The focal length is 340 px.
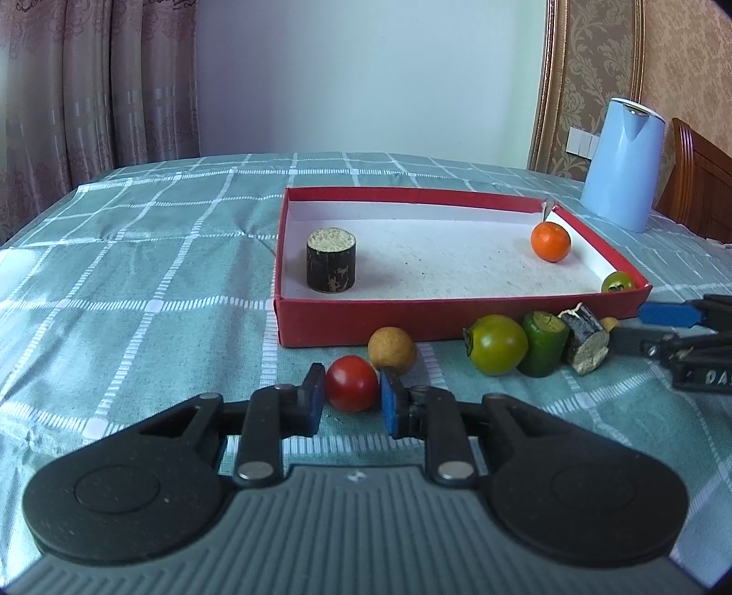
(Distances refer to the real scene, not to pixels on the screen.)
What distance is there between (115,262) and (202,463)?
277 millimetres

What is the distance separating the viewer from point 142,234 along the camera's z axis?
0.300 metres

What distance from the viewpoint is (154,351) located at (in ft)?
0.582

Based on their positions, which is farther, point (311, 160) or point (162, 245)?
point (311, 160)

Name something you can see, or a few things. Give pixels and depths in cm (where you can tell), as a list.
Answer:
- red cherry tomato [352, 383]: 14.2 cm
- green cylinder [545, 343]: 17.6 cm
- tan round fruit [392, 348]: 17.0 cm
- red box [458, 316]: 19.0 cm
- wooden chair [700, 183]
- green tomato [497, 344]: 17.0 cm

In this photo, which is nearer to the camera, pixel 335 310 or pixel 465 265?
pixel 335 310

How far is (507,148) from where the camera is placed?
3.485 ft

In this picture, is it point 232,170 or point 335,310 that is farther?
point 232,170

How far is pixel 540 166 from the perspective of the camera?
966mm

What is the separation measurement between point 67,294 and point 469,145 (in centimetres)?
119.8

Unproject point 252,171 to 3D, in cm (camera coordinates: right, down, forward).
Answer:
(-15.7, -18.0, 47.8)

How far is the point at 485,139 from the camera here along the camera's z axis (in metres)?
1.060

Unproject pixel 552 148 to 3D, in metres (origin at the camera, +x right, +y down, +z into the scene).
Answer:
(0.652, -0.472, 0.927)

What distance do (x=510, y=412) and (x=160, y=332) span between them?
20.0 cm

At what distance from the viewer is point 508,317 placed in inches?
7.15

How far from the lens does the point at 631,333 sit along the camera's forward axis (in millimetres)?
169

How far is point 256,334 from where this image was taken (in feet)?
0.655

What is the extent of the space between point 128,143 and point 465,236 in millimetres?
975
